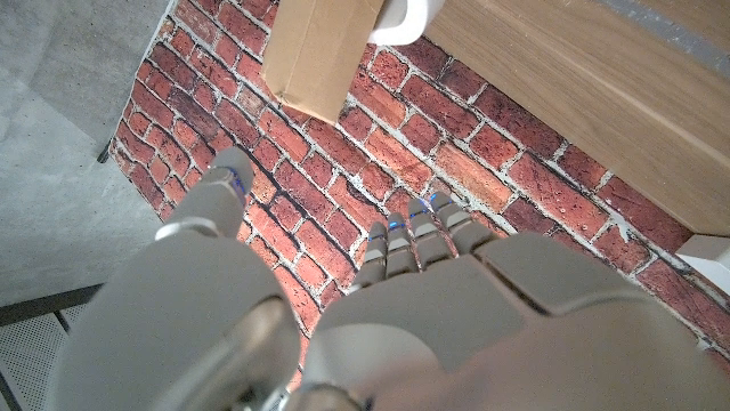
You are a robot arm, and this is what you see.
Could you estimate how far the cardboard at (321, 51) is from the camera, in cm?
about 18.8 cm

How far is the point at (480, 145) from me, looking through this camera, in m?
about 0.538 m

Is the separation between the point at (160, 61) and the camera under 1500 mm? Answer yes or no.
yes

